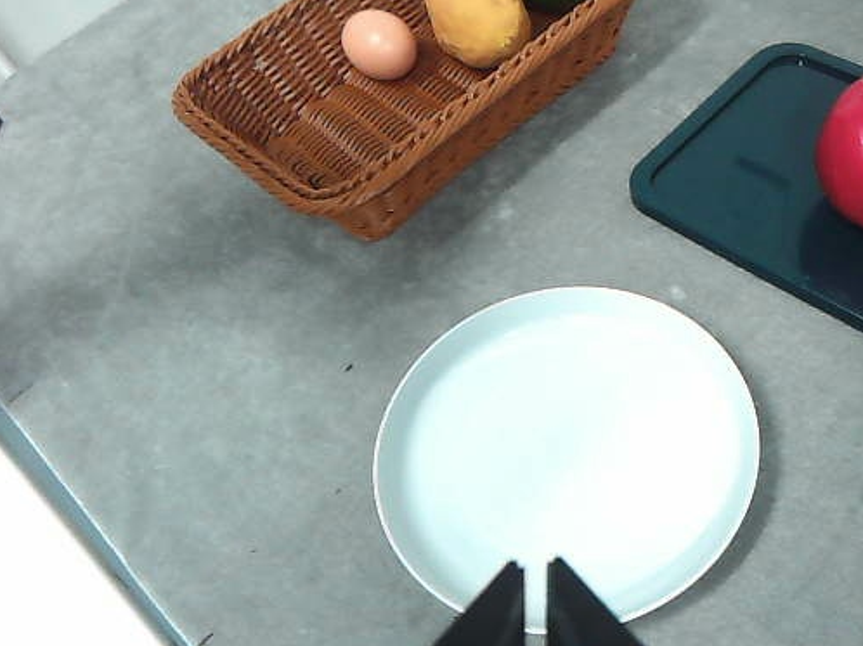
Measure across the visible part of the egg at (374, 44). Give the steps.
Physical span ~ 4.9 cm
Edges: (342, 44), (415, 44)
Apparent span = 415 - 342 = 73 px
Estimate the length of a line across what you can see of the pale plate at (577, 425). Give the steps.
Physical span ~ 18.3 cm
Edges: (375, 484), (756, 430)
Apparent span = sqrt((756 - 375)**2 + (484 - 430)**2) = 385 px
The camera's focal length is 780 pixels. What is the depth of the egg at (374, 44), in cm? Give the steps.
Depth = focal length * physical span / apparent span = 780 * 4.9 / 73 = 52.4 cm
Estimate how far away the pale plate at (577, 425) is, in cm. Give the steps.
Depth = focal length * physical span / apparent span = 780 * 18.3 / 385 = 37.1 cm
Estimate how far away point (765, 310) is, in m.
0.412
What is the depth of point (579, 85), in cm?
53.1
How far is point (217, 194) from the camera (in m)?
0.544
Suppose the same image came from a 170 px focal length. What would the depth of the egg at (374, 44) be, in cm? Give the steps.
Depth = focal length * physical span / apparent span = 170 * 4.9 / 73 = 11.4 cm
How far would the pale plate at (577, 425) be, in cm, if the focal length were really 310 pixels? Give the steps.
Depth = focal length * physical span / apparent span = 310 * 18.3 / 385 = 14.7 cm
